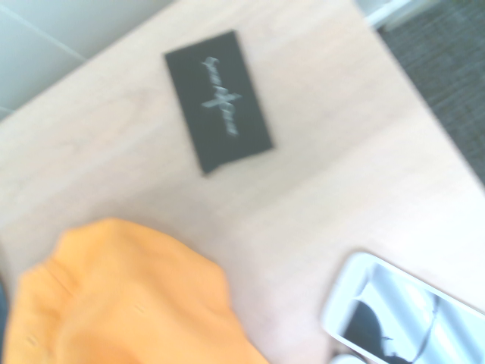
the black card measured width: 57 millimeters
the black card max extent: 96 millimeters
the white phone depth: 331 millimeters
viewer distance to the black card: 357 millimeters
